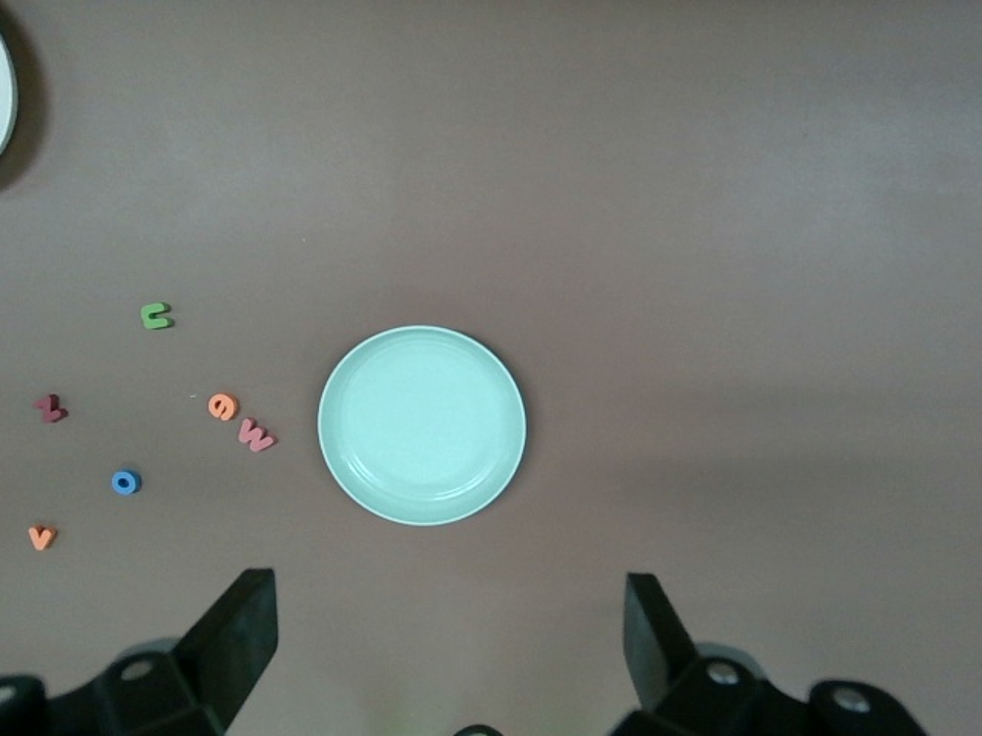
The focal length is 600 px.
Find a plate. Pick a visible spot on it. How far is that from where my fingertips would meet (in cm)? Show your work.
Where the fingertips would meet: pixel (455, 586), depth ≈ 16.4 cm
Plate: pixel (421, 414), depth ≈ 58.5 cm
Ahead = object depth − fingertip depth = 58.5 − 16.4 = 42.1 cm
Right of the fingertips ≈ -6.1 cm
Down from the fingertips ≈ -1.6 cm
Distance = √(ahead² + right² + down²) = √(42.1² + (-6.1)² + (-1.6)²) = 42.6 cm
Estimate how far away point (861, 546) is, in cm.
60.9
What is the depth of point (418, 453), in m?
0.592
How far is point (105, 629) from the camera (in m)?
0.643
